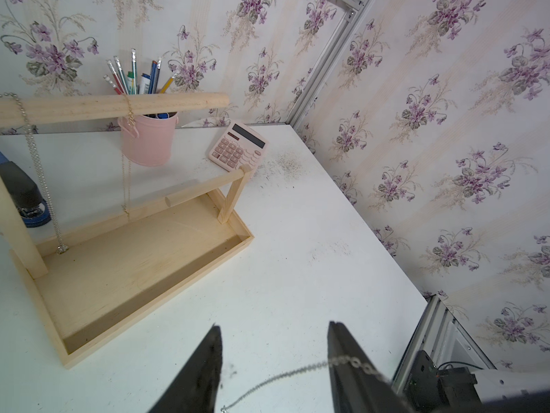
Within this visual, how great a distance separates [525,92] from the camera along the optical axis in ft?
1.592

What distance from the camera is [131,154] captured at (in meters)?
0.462

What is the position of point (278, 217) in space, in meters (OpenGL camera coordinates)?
(0.008, -0.026, -0.574)

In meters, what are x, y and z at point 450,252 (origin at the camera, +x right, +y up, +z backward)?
(0.505, -0.123, -0.655)

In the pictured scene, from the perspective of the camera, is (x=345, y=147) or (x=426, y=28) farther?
(x=345, y=147)

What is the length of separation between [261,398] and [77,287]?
0.991 feet

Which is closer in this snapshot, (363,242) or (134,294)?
(134,294)

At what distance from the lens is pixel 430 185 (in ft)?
2.134

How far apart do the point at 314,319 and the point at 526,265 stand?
1.790ft

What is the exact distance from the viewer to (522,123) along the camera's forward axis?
19.66 inches

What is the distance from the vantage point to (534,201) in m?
0.516

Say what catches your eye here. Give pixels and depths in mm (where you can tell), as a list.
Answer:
- round top bar (96, 107): 201 mm
- silver bead chain (37, 161)
- pink calculator (239, 150): 613 mm
- thinner dowel (204, 188): 333 mm
- fine gold chain (126, 161)
- jewelry display stand (132, 272): 364 mm

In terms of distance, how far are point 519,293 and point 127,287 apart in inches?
34.29

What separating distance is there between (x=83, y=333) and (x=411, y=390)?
0.585m

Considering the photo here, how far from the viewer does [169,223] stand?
43.5 cm

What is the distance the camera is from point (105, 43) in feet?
1.315

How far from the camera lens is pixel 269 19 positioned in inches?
21.67

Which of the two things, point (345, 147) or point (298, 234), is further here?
point (345, 147)
